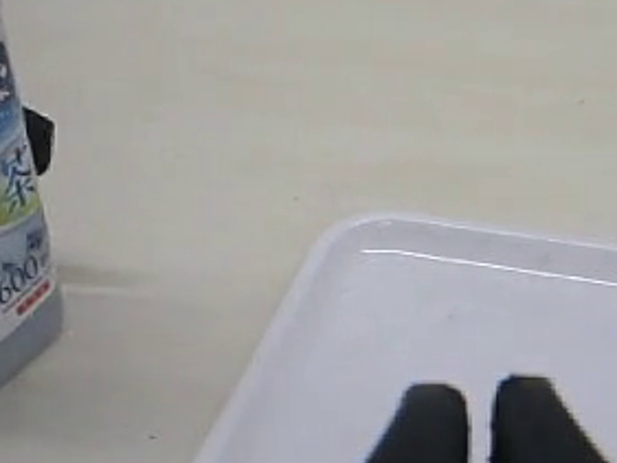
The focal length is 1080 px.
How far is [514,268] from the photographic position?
43.7 cm

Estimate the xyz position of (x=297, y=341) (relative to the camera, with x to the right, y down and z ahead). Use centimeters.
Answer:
(-0.4, 4.1, 40.7)

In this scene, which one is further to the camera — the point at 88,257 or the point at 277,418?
the point at 88,257

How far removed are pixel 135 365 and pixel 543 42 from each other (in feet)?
1.077

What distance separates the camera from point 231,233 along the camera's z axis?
1.550 ft

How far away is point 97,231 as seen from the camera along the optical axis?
47.9cm

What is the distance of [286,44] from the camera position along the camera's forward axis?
24.57 inches

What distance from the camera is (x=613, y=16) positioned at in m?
0.640

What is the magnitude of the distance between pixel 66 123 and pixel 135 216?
0.311ft

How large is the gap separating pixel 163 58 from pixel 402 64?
13.2 cm

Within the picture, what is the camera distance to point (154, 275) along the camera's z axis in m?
0.451

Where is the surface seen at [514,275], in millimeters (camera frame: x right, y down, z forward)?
(84, 18, 435)

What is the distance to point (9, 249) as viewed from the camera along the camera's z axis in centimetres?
38.6

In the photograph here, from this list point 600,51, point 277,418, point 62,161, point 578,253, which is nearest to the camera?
point 277,418

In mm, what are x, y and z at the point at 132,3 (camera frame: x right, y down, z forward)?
(-106, -139, 676)

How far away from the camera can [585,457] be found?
3.69 inches

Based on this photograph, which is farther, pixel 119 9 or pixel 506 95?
pixel 119 9

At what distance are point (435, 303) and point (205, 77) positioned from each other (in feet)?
0.749

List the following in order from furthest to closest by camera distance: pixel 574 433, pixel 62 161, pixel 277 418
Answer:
pixel 62 161, pixel 277 418, pixel 574 433

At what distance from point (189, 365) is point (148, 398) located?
0.020 meters

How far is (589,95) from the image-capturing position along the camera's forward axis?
1.836ft

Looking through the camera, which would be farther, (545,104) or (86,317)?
(545,104)

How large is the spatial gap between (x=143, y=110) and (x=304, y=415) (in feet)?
0.781
